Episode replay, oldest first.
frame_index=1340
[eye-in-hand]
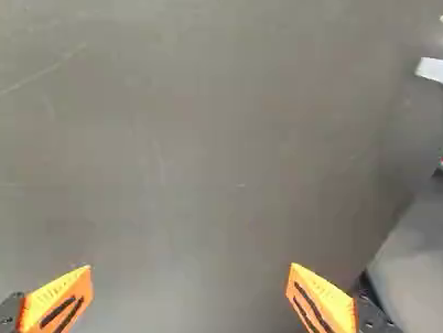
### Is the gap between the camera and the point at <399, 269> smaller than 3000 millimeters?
Yes.

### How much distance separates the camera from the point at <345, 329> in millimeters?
118

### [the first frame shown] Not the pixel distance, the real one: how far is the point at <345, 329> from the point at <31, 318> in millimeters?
148

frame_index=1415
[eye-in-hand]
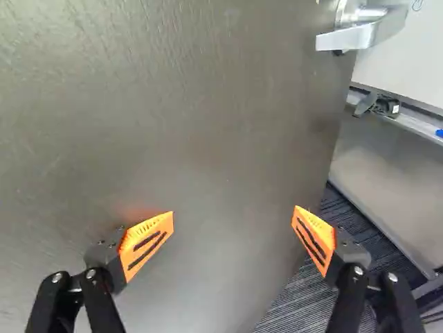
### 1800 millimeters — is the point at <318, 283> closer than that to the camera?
Yes.

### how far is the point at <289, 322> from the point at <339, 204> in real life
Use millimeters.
752

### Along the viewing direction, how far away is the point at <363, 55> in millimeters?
695

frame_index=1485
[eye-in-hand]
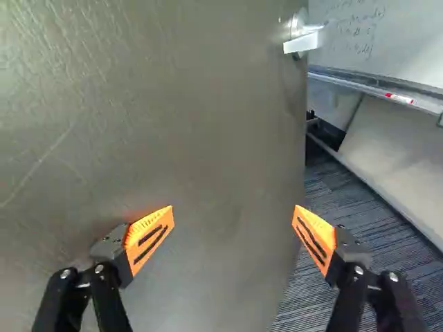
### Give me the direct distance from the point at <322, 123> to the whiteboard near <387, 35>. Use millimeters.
1137

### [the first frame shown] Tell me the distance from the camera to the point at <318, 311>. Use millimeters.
141

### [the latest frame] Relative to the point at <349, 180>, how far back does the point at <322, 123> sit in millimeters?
596

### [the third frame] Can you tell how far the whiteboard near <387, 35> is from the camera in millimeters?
728

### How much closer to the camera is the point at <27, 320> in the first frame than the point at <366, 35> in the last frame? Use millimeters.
732

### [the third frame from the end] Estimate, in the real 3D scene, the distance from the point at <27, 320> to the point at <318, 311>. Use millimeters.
149

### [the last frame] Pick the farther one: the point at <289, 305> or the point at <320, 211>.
point at <320, 211>

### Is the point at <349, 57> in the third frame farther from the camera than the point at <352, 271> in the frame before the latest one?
Yes.

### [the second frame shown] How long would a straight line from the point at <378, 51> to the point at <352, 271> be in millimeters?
922

